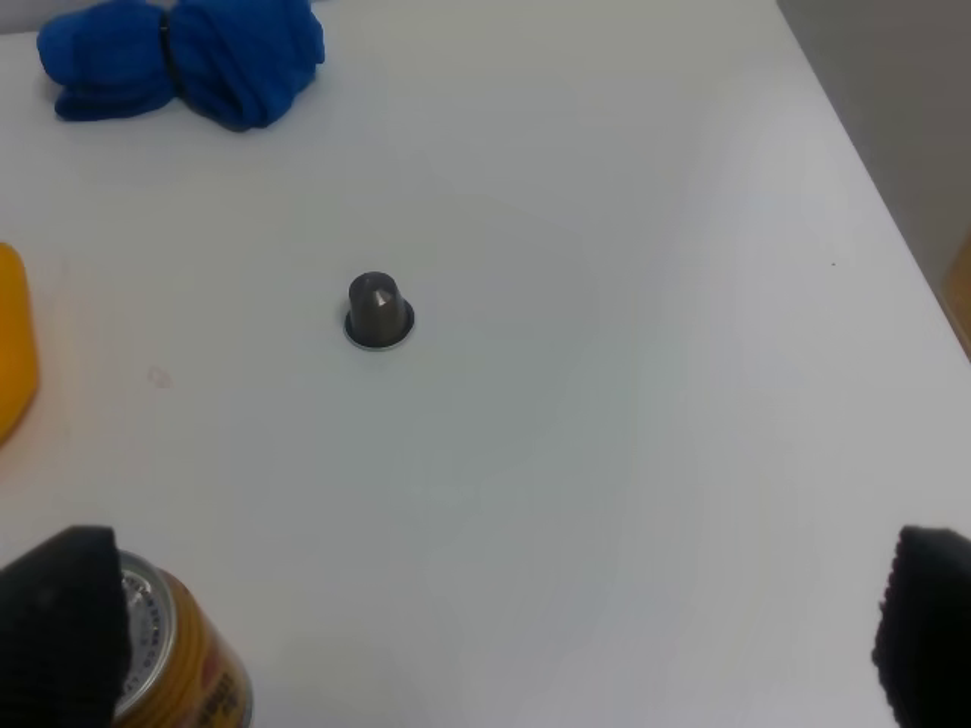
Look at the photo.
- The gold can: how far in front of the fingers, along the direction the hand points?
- The gold can is 13.5 cm ahead.
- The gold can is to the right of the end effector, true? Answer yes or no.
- no
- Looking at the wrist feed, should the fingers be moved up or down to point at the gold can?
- I'd say down.
